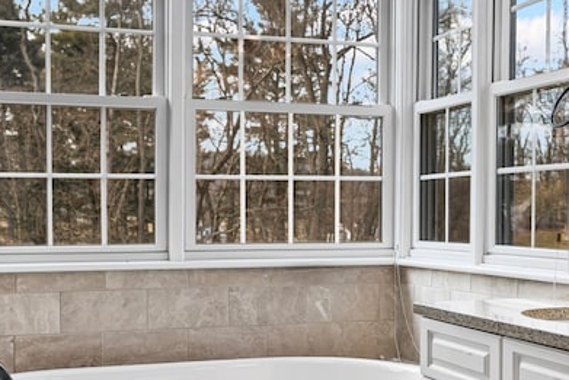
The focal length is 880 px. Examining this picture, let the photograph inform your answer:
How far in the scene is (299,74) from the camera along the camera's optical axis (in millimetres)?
4241

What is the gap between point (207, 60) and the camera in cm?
410

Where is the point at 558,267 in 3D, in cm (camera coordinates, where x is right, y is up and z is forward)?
(96, -27, 307)

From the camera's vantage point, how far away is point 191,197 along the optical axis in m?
4.00

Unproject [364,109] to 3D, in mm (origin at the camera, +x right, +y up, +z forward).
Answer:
(387, 386, 4268)

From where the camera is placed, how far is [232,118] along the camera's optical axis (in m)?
4.14

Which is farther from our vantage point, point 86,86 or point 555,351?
point 86,86

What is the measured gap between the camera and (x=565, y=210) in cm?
307

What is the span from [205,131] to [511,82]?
1.42 m

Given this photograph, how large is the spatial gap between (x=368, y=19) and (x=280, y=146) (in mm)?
779

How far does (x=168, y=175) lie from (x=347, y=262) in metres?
0.92

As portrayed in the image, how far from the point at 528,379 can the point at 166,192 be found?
2238 mm

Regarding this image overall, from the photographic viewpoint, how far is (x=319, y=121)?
4255mm

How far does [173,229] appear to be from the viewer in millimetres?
3937

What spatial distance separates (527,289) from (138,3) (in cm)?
212

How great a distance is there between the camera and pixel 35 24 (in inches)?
152

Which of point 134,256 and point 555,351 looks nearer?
point 555,351

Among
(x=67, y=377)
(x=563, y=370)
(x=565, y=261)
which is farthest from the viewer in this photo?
(x=67, y=377)

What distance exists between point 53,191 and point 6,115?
14.7 inches

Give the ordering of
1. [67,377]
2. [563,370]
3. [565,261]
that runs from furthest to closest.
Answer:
[67,377]
[565,261]
[563,370]

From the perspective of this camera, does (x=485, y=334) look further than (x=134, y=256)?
No

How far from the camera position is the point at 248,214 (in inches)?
163

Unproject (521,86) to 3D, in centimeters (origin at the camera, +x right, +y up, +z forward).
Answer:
(91, 40, 337)
